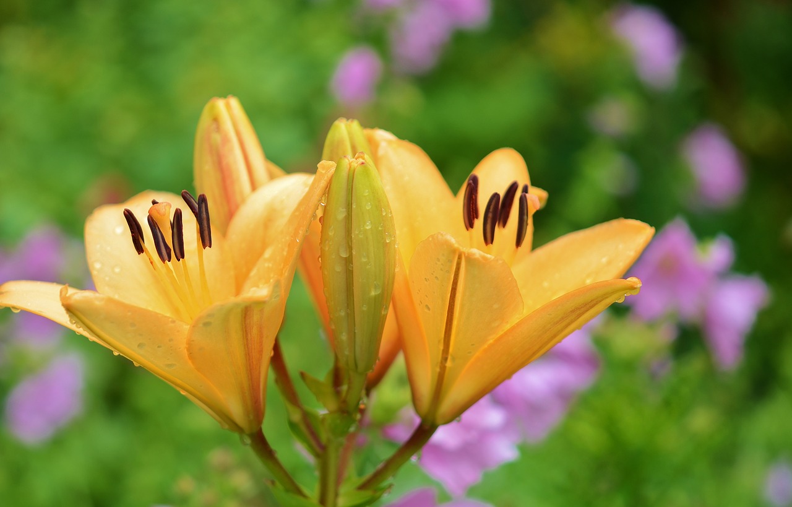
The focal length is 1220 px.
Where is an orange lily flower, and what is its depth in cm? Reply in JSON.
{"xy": [488, 275], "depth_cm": 42.6}
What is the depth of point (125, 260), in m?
0.472
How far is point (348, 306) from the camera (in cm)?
43.2
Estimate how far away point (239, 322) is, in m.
0.413
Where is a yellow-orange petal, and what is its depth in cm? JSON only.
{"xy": [529, 342], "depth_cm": 43.5}
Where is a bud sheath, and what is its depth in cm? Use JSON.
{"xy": [358, 262], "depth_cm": 42.3}
